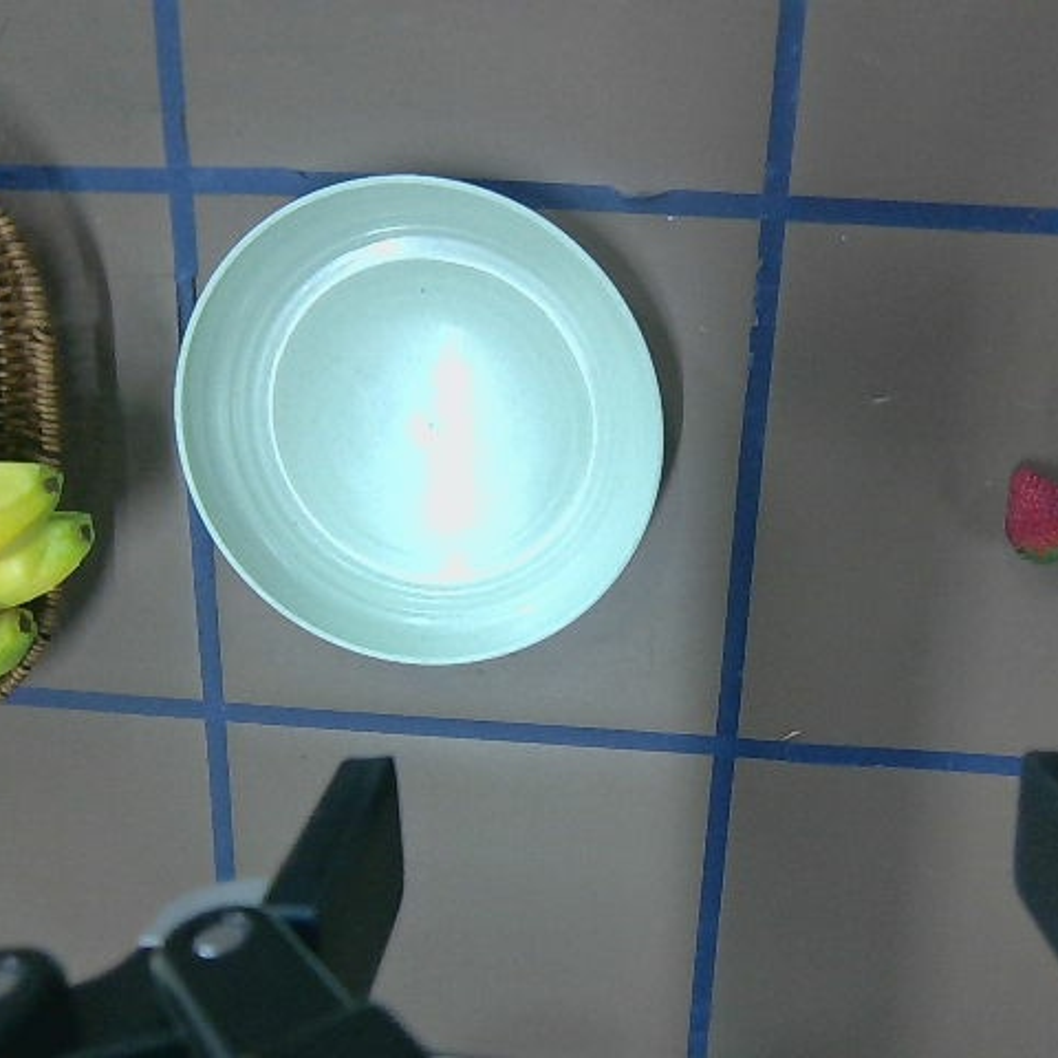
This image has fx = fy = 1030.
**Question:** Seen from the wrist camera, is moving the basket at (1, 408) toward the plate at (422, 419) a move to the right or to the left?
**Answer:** right

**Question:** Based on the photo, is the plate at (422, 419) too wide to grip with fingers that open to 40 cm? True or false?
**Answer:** false

